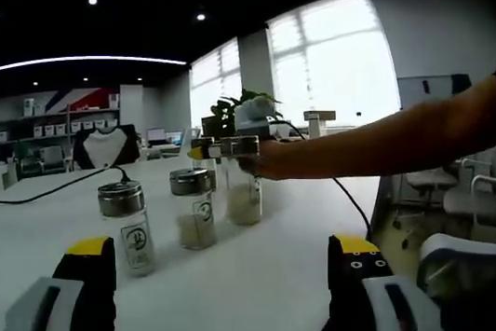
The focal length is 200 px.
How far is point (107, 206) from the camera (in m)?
0.140
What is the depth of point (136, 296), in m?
0.121
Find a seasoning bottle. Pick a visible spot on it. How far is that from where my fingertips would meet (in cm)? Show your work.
Where the fingertips would meet: at (219, 229), depth ≈ 12.4 cm
Seasoning bottle: at (191, 183), depth ≈ 20.1 cm
Forward = object depth - fingertip depth = 20.1 - 12.4 = 7.7 cm
Right of the fingertips ≈ -3.1 cm
Down from the fingertips ≈ -2.0 cm
Straight-line distance = √(forward² + right² + down²) = √(7.7² + (-3.1)² + (-2.0)²) = 8.5 cm
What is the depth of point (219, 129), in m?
1.128
